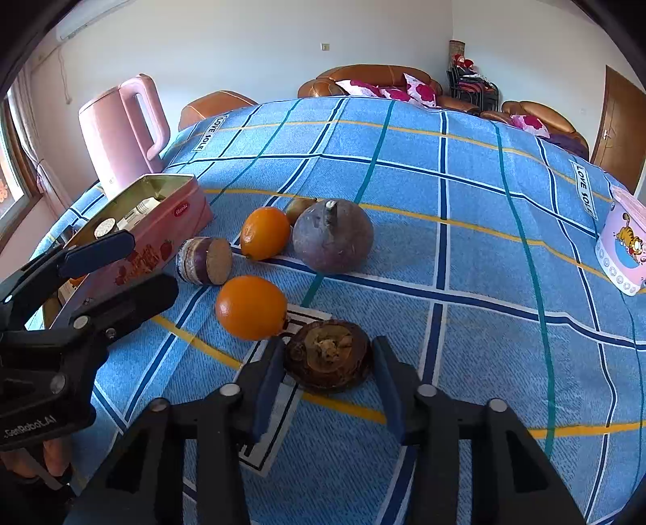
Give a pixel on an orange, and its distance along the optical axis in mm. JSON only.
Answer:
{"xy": [251, 307], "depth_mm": 120}

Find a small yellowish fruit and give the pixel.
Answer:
(301, 208)

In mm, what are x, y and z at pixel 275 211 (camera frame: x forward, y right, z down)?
(167, -35, -47)

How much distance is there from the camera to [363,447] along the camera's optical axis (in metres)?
0.093

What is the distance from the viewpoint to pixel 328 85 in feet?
5.899

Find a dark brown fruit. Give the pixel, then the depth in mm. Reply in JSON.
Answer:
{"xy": [329, 355], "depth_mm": 103}

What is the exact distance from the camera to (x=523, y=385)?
0.306ft

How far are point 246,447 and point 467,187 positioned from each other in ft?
0.925

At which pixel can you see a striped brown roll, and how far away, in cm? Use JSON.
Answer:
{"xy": [206, 261], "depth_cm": 14.4}

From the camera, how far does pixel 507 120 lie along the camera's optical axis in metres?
1.904

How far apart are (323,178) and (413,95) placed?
2768 mm

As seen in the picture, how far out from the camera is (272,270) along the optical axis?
16.8 centimetres

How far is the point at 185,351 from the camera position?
0.130 metres

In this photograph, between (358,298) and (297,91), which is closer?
(358,298)

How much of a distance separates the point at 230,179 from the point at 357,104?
215 millimetres

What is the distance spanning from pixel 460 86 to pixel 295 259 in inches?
156.04

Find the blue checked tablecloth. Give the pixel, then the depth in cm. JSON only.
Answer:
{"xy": [464, 259], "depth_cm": 15.7}

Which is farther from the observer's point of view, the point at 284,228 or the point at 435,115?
the point at 435,115

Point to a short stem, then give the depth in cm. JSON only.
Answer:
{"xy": [330, 211], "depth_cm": 11.9}

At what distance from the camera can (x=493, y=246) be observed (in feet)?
0.530

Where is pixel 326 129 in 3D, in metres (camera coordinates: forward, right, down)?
(0.291, 0.001, -0.200)

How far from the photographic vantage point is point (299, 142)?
0.290 metres

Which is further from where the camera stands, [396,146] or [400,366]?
[396,146]
